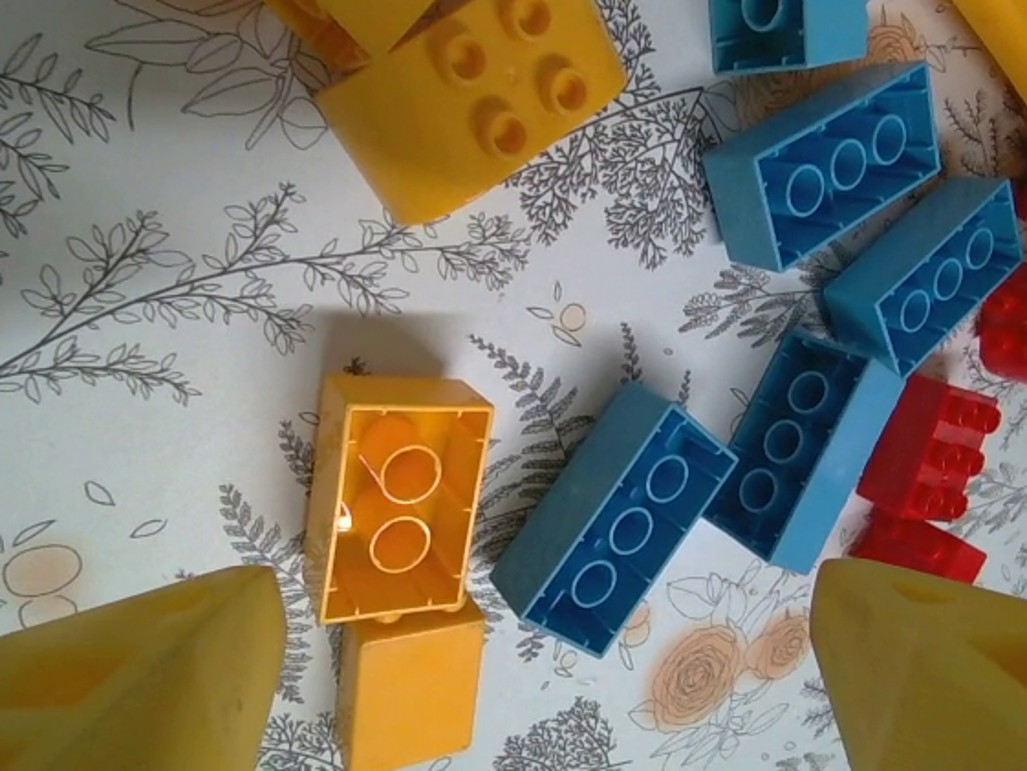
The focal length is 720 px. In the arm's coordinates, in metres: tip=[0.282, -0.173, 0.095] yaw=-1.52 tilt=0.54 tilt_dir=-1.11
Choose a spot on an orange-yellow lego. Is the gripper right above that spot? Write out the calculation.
Orange-yellow lego: at (508, 74)
Going straight down, the gripper lands at: (404, 440)
Gap right in the picture ≈ 0.025 m
Gap up in the picture ≈ 0.072 m
Picture right, in the arm's axes = (cos(yaw), sin(yaw)) = (cos(-1.52), sin(-1.52)) = (0.051, -0.999)
Picture up, in the arm's axes = (-sin(yaw), cos(yaw)) = (0.999, 0.051)
Move = gap right × picture right + gap up × picture up = 0.025 × (0.051, -0.999) + 0.072 × (0.999, 0.051) = (0.073, -0.021) m
Target = tip + move = (0.282, -0.173) + (0.073, -0.021) = (0.355, -0.194) m
Distance to move = √(0.073² + (-0.021)²) = 0.076 m
Lined up (within 0.02 m)? 0.076 ≥ 0.02, so no
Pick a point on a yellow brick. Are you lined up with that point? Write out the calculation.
Yellow brick: at (407, 698)
Going straight down, the gripper lands at: (404, 440)
Gap right in the picture ≈ -0.002 m
Gap up in the picture ≈ -0.068 m
Picture right, in the arm's axes = (cos(yaw), sin(yaw)) = (cos(-1.52), sin(-1.52)) = (0.051, -0.999)
Picture up, in the arm's axes = (-sin(yaw), cos(yaw)) = (0.999, 0.051)
Move = gap right × picture right + gap up × picture up = -0.002 × (0.051, -0.999) + (-0.068) × (0.999, 0.051) = (-0.068, -0.001) m
Target = tip + move = (0.282, -0.173) + (-0.068, -0.001) = (0.214, -0.174) m
Distance to move = √((-0.068)² + (-0.001)²) = 0.068 m
Lined up (within 0.02 m)? 0.068 ≥ 0.02, so no
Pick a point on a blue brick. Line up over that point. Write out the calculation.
Blue brick: at (647, 469)
Going straight down, the gripper lands at: (404, 440)
Gap right in the picture ≈ 0.061 m
Gap up in the picture ≈ -0.020 m
Picture right, in the arm's axes = (cos(yaw), sin(yaw)) = (cos(-1.52), sin(-1.52)) = (0.051, -0.999)
Picture up, in the arm's axes = (-sin(yaw), cos(yaw)) = (0.999, 0.051)
Move = gap right × picture right + gap up × picture up = 0.061 × (0.051, -0.999) + (-0.020) × (0.999, 0.051) = (-0.017, -0.062) m
Target = tip + move = (0.282, -0.173) + (-0.017, -0.062) = (0.265, -0.235) m
Distance to move = √((-0.017)² + (-0.062)²) = 0.064 m
Lined up before moving (within 0.02 m)? 0.064 ≥ 0.02, so no
